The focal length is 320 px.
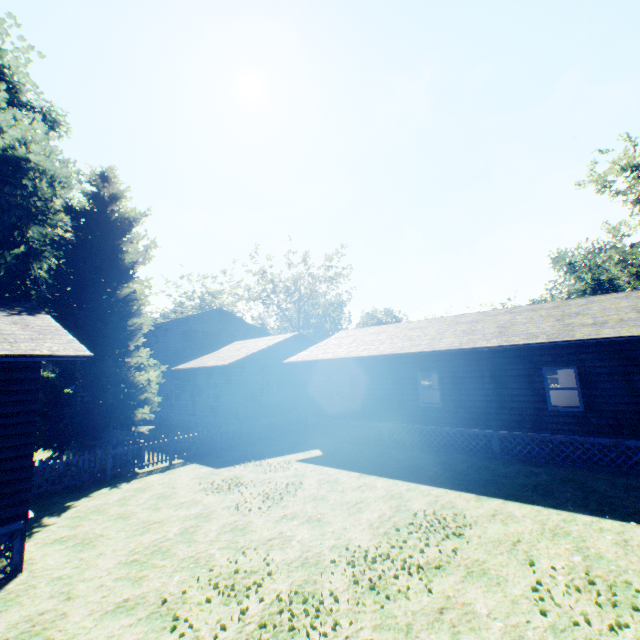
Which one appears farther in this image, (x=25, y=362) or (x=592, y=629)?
(x=25, y=362)

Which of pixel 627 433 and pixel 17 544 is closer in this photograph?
pixel 17 544

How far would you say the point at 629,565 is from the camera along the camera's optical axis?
19.7 feet

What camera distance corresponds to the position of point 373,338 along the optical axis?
19016 millimetres

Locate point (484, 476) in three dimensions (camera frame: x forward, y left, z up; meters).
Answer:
(11.02, -5.67, -5.39)

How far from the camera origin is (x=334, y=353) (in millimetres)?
17828

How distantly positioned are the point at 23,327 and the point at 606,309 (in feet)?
64.4

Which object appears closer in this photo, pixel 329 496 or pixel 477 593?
pixel 477 593

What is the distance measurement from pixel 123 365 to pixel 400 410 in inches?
550

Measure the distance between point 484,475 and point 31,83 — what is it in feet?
125

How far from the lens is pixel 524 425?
41.0ft

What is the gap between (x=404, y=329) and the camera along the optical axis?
19.2 metres

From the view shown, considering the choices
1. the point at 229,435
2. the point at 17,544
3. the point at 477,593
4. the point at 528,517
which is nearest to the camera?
the point at 477,593

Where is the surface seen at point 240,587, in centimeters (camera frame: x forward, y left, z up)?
(582, 145, -487)

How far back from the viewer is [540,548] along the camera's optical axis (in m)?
6.67

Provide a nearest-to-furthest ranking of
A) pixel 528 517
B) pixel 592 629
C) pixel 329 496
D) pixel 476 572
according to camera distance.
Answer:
pixel 592 629 → pixel 476 572 → pixel 528 517 → pixel 329 496

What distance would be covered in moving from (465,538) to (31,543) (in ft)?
34.4

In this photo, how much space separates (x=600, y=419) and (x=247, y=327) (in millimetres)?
28402

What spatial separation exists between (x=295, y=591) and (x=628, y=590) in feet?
18.4

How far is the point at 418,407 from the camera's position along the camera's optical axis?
15.2 m

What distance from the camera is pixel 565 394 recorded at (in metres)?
19.6

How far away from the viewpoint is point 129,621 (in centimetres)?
522

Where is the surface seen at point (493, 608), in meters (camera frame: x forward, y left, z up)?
(5.11, -2.77, -4.61)
